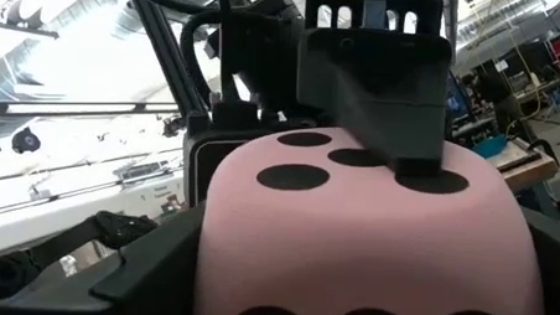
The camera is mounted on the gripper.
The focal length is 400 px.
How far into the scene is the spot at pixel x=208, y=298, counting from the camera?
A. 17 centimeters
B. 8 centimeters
B
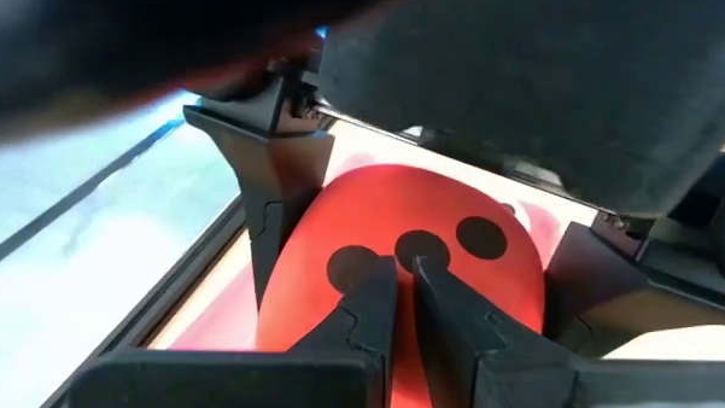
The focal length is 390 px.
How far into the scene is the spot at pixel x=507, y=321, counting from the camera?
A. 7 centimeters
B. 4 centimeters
A
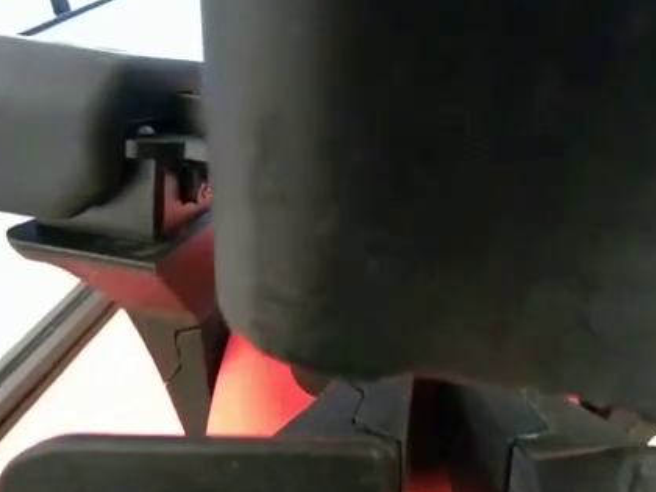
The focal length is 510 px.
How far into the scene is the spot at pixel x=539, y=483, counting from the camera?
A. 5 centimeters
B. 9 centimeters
A
